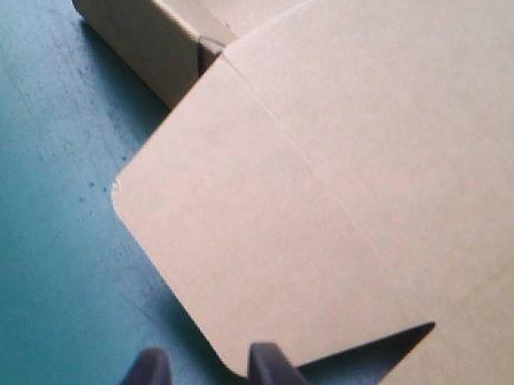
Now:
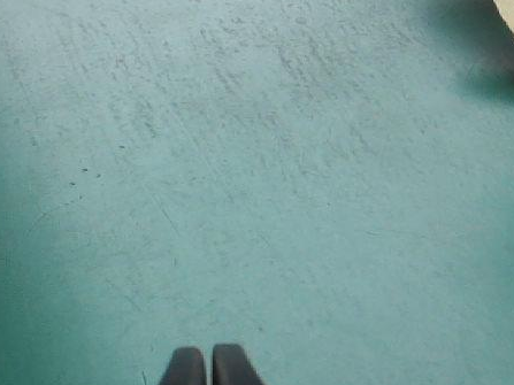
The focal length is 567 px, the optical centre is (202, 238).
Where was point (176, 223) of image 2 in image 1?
hidden
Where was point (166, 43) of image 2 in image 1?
hidden
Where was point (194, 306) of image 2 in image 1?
hidden
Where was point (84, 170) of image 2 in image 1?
[91, 184]
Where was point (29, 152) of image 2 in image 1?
[37, 168]
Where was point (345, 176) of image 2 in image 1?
hidden
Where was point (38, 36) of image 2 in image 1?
[31, 36]
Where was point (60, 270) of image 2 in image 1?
[79, 288]
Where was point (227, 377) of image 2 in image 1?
on the gripper
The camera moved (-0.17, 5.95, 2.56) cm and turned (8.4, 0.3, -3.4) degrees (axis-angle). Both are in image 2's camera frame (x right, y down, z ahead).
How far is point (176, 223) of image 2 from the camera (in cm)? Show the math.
In image 1: hidden, so can't triangulate
Estimated depth ~ 33.5 cm
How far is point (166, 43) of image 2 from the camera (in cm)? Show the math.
In image 1: hidden, so can't triangulate
Estimated depth ~ 44.6 cm
